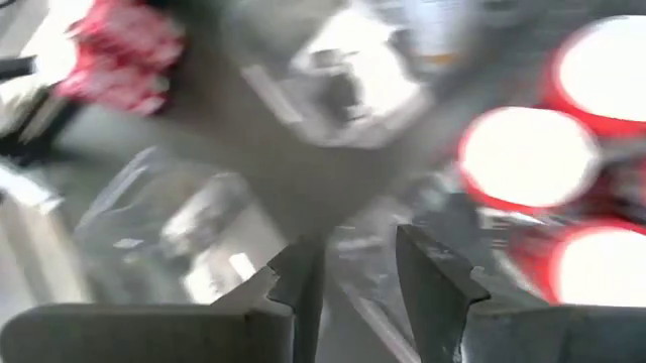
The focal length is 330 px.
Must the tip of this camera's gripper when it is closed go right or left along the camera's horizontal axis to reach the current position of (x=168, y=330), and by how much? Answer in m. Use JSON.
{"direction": "left", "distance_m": 0.028}

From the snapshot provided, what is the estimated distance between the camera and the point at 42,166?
574 mm

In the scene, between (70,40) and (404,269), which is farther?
(70,40)

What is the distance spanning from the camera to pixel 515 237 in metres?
0.29

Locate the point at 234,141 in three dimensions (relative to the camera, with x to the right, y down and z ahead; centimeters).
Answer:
(-12.0, -5.5, 41.5)

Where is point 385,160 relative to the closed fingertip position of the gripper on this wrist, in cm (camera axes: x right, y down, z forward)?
(4.7, -4.3, 23.0)

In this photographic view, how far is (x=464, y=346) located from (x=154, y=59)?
1.579ft

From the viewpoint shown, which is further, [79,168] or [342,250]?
[79,168]

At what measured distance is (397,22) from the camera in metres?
0.34

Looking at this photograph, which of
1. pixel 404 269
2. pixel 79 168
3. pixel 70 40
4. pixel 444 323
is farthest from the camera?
pixel 79 168

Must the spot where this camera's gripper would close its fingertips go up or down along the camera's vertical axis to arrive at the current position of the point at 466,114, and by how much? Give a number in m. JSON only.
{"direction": "up", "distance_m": 0.085}

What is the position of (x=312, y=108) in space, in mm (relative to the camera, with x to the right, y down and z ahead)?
(-19, -87, 376)

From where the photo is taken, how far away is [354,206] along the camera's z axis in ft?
1.14

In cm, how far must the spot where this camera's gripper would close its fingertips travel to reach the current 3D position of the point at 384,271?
23.8

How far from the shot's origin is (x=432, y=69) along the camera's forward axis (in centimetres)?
32.6

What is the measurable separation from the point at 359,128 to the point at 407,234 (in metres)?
0.27

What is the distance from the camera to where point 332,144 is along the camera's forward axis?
1.191 ft

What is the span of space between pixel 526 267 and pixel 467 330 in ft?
0.88

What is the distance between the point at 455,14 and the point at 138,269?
1.679 feet

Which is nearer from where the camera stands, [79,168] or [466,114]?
[466,114]

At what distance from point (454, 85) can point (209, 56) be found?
12.57 inches

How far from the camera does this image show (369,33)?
1.162ft

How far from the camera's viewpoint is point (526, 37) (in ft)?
0.97

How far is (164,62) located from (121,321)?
48.1 centimetres

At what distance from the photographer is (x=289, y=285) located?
6.6 centimetres

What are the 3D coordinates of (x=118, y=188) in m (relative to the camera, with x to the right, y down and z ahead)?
(-0.222, 0.003, 0.343)

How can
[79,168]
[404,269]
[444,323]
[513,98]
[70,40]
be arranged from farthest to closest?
1. [79,168]
2. [70,40]
3. [513,98]
4. [404,269]
5. [444,323]
